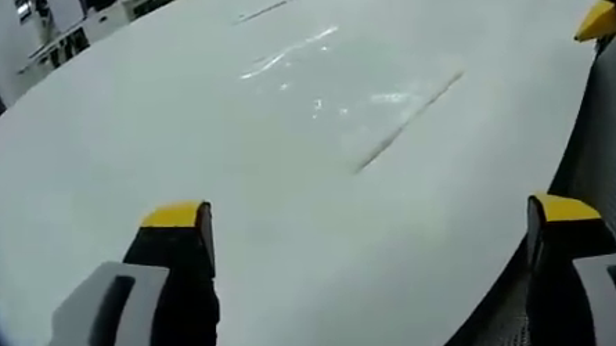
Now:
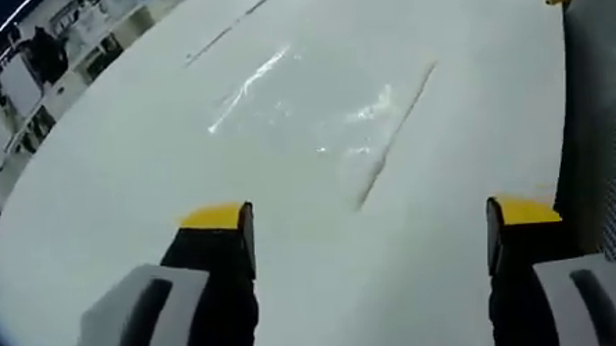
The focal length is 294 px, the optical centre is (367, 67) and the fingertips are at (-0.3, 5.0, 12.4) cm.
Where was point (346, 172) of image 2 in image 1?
[354, 143]
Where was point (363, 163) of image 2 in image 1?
[371, 139]
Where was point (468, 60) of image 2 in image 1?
[493, 78]
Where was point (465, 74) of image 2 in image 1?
[487, 87]
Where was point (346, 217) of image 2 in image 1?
[341, 181]
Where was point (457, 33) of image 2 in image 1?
[489, 53]
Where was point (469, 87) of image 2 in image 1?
[487, 100]
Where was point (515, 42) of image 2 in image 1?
[540, 70]
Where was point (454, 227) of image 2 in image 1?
[448, 216]
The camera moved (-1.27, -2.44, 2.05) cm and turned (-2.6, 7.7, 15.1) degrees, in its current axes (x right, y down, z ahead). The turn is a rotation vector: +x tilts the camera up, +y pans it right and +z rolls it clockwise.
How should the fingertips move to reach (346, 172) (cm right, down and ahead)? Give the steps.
Match in image 1: (354, 143)
Lens distortion: small
Corrected for the turn = (354, 143) rotated by (2.6, -7.7, -15.1) degrees = (333, 136)
Disparity in y = 136 − 172 = -36 px
Pixels from centre = 136 − 67 = 69 px
Depth = (focal length × move down − pixels from centre × move ahead) ÷ disparity = (294 × (-2.44) − 69 × 2.05) ÷ (-36) = (-717.36 − 141.45) ÷ (-36) = -858.81 ÷ (-36) = 23.9 cm
Right of the camera ≈ -1.8 cm
Down from the camera ≈ 8.9 cm
Offset = (right, down, depth) − fingertips = (-1.8, 8.9, 23.9) − (-0.3, 5.0, 12.4) = (-1.5, 3.9, 11.5) cm
Would the fingertips close on that exact spot? no
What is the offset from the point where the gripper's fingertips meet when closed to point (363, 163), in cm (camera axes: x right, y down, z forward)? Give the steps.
Match in image 1: (371, 139)
Lens distortion: small
Corrected for the turn = (371, 139) rotated by (2.6, -7.7, -15.1) degrees = (349, 127)
Disparity in y = 127 − 163 = -36 px
Pixels from centre = 127 − 67 = 60 px
Depth = (focal length × move down − pixels from centre × move ahead) ÷ disparity = (294 × (-2.44) − 60 × 2.05) ÷ (-36) = (-717.36 − 123) ÷ (-36) = -840.36 ÷ (-36) = 23.3 cm
Right of the camera ≈ -0.4 cm
Down from the camera ≈ 7.9 cm
Offset = (right, down, depth) − fingertips = (-0.4, 7.9, 23.3) − (-0.3, 5.0, 12.4) = (-0.1, 2.9, 10.9) cm
Would the fingertips close on that exact spot? no
